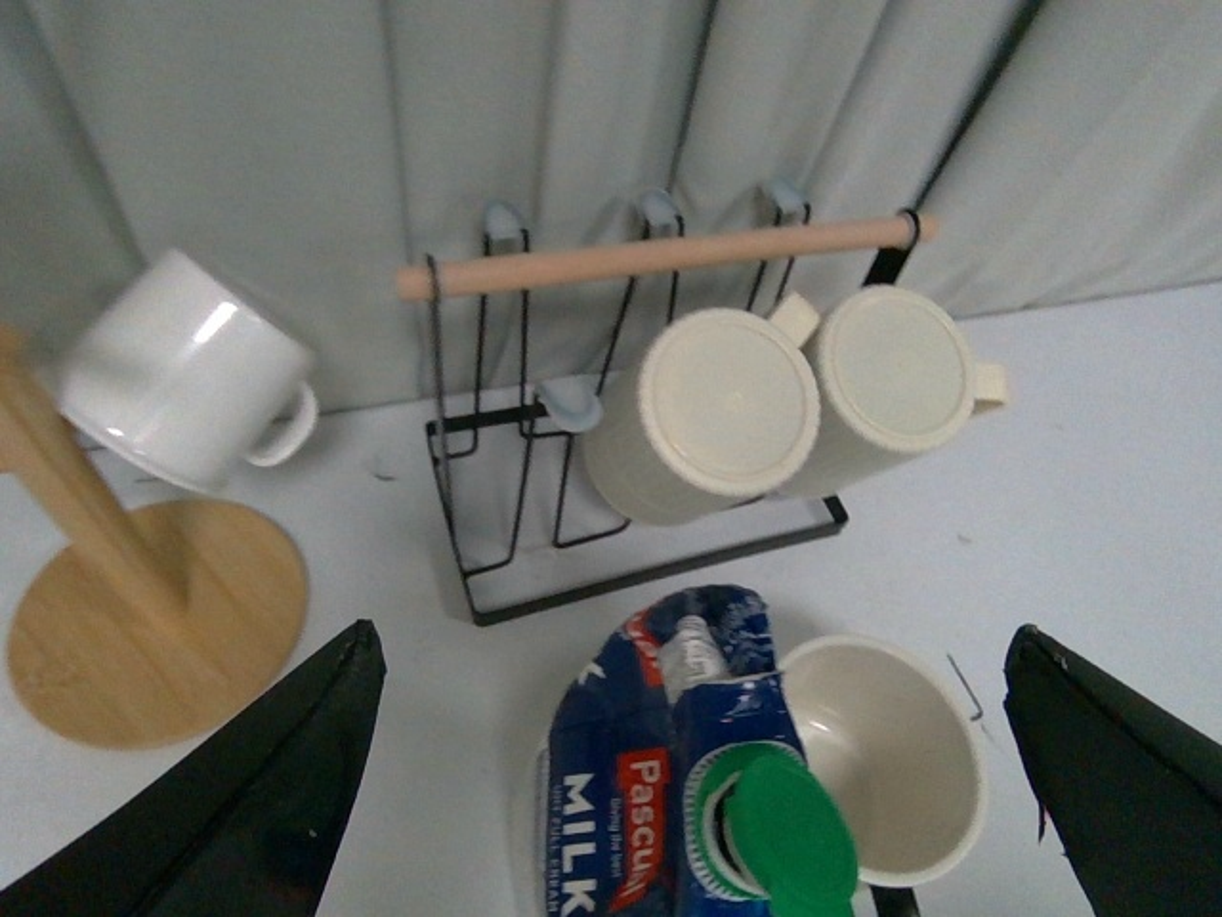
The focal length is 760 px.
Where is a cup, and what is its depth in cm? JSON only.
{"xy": [180, 381], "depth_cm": 26.5}
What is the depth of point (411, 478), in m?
0.438
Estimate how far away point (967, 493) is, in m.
0.494
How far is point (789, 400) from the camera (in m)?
0.296
